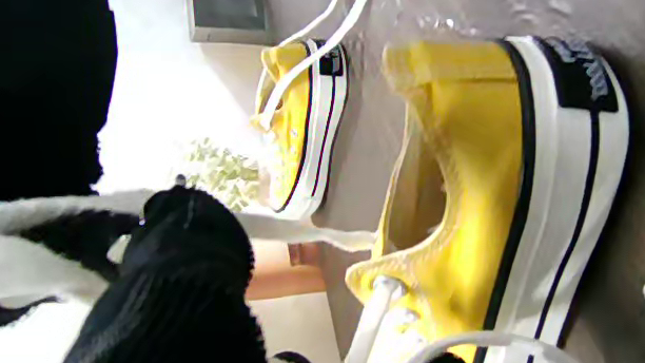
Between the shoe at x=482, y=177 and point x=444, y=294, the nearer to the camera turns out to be the shoe at x=482, y=177.
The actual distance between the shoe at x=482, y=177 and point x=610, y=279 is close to 55 mm.
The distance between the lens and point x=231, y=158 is 670 mm.
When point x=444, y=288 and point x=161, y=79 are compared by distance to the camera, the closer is point x=444, y=288.
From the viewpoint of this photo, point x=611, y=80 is 143 mm away.
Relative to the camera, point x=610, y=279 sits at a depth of 162 mm.
